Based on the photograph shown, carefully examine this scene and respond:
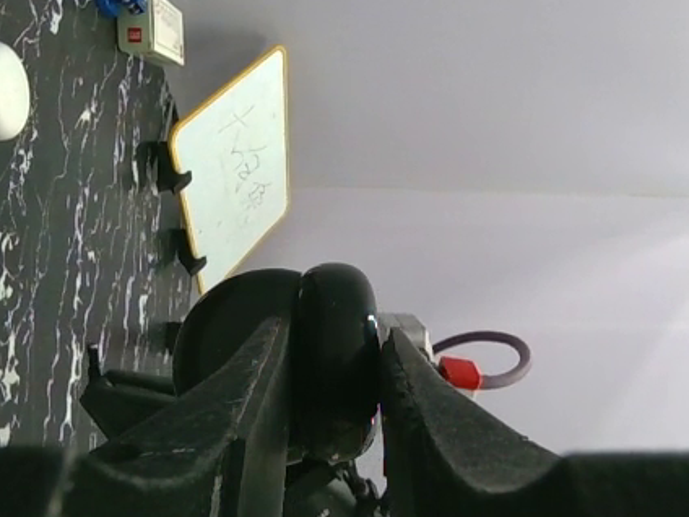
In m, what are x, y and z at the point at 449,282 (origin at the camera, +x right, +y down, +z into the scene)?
(0.162, 0.036, 0.988)

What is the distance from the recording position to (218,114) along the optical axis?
716mm

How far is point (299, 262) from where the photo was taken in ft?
3.270

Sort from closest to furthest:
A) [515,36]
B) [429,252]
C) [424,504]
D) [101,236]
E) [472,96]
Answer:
1. [424,504]
2. [101,236]
3. [515,36]
4. [472,96]
5. [429,252]

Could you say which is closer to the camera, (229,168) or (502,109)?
(229,168)

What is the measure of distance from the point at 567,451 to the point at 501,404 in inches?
4.20

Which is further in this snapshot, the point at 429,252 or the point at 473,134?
the point at 429,252

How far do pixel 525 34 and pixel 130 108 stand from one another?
0.476 meters

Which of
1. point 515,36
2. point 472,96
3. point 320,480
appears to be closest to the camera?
point 320,480

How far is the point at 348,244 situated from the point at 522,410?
1.179 ft

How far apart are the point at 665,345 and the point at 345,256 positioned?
0.498 metres

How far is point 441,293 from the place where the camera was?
97.8 cm

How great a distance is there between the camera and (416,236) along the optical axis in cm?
102.6

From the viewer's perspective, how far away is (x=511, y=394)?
0.906m

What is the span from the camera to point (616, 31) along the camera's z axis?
0.771 meters

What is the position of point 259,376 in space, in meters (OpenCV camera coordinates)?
(-0.014, 0.020, 0.107)

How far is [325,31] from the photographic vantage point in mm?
768

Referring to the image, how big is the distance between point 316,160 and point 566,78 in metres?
0.381

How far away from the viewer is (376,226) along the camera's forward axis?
3.387 feet

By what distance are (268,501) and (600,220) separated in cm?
104.5

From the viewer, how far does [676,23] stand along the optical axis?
2.490ft

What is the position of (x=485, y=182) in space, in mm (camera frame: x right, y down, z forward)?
(230, -124, 1044)

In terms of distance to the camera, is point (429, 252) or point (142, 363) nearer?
point (142, 363)
